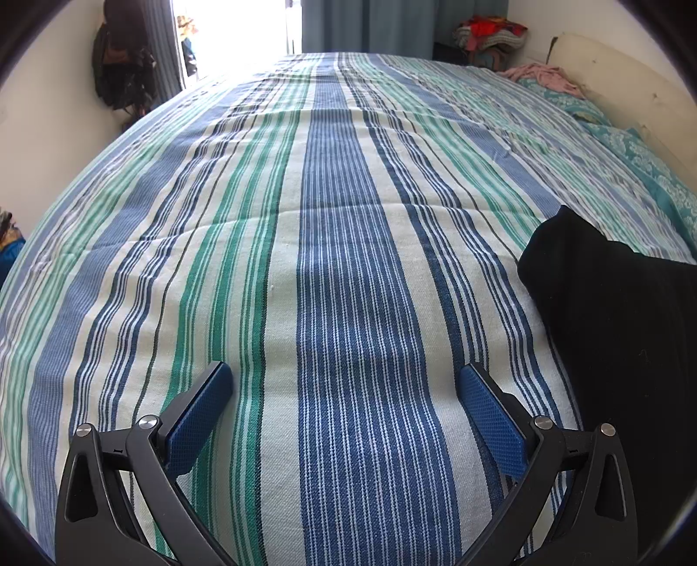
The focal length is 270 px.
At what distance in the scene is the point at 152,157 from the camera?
0.262m

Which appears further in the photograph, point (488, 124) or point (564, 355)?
point (488, 124)

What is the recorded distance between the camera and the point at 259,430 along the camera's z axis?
0.087 meters

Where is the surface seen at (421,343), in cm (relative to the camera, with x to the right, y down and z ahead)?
(3.3, 2.4, 11.1)

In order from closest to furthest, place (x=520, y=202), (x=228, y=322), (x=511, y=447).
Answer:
(x=511, y=447) < (x=228, y=322) < (x=520, y=202)

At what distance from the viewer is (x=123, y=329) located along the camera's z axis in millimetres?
114

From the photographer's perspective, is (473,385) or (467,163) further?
(467,163)

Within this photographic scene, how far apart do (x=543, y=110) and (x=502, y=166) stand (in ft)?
2.694

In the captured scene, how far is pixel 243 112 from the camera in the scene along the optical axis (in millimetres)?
338

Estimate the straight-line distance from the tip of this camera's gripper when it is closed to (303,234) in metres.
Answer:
0.075

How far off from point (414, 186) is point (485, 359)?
0.449ft

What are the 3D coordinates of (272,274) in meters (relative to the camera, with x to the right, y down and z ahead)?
(-0.037, -0.007, 0.135)

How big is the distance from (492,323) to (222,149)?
0.299 meters

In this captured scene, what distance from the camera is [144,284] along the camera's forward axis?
135mm

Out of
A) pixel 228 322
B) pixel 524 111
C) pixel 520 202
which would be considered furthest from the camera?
pixel 524 111

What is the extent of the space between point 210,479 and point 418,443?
0.263 ft

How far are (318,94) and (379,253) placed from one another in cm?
42.0

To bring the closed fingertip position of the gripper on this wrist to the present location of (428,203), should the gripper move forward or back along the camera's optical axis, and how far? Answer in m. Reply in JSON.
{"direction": "forward", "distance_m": 0.047}

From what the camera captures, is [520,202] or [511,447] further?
[520,202]

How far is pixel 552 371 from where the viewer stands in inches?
3.93

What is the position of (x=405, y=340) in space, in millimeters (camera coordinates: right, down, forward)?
(26, 22, 111)

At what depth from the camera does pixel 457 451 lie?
3.16 inches

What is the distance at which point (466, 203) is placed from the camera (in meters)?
0.181

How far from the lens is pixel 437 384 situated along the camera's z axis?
0.100 metres

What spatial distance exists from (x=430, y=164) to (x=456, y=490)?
0.242m

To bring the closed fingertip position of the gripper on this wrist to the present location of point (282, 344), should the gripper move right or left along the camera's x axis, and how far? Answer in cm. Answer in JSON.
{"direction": "left", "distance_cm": 2.7}

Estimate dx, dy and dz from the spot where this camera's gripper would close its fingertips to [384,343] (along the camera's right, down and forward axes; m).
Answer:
(0.017, -0.012, -0.020)
